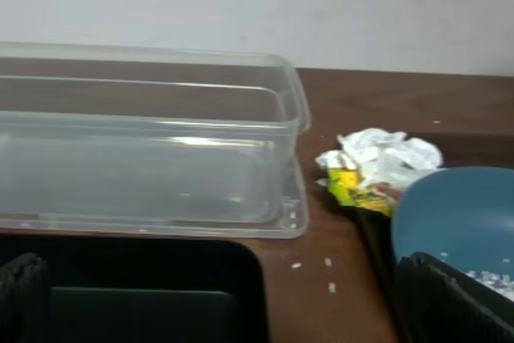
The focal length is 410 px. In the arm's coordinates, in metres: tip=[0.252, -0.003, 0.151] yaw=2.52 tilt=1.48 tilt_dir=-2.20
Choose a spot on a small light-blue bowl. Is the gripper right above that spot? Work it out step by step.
Small light-blue bowl: at (505, 223)
Where the gripper would land: below the picture
Offset right in the picture ≈ 0.233 m
Offset up in the picture ≈ 0.171 m
Picture right, in the arm's axes = (cos(yaw), sin(yaw)) = (cos(2.52), sin(2.52)) = (-0.813, 0.582)
Picture up, in the arm's axes = (-sin(yaw), cos(yaw)) = (-0.582, -0.813)
Move = offset right · picture right + offset up · picture up = 0.233 · (-0.813, 0.582) + 0.171 · (-0.582, -0.813) = (-0.289, -0.003) m
Goal = tip + move = (0.252, -0.003) + (-0.289, -0.003) = (-0.037, -0.006) m
Length of the move = √((-0.289)² + (-0.003)²) = 0.289 m
Lined up (within 0.02 m)? 0.289 ≥ 0.02, so no
